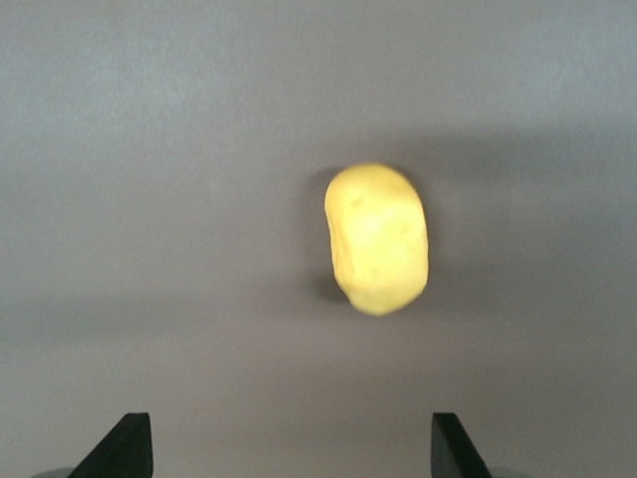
**Question:** The length of the potato is what, in mm? Digits only.
**Answer:** 83

**Question:** Let's figure out how wide the potato is. (Unit: mm) Digits only.
**Answer:** 52

**Question:** What depth would a depth sensor at the camera report for the potato, in mm? Digits only.
**Answer:** 248

